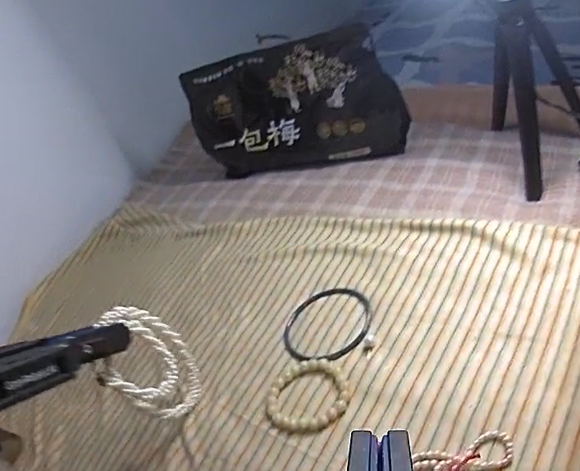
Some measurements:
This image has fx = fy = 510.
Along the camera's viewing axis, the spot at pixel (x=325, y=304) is 398 millimeters out.
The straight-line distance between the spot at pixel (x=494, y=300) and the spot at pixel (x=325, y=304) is 133 millimeters.
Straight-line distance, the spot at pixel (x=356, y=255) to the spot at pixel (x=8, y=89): 488 millimeters.
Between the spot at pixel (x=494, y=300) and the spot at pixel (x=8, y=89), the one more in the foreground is the spot at pixel (x=494, y=300).
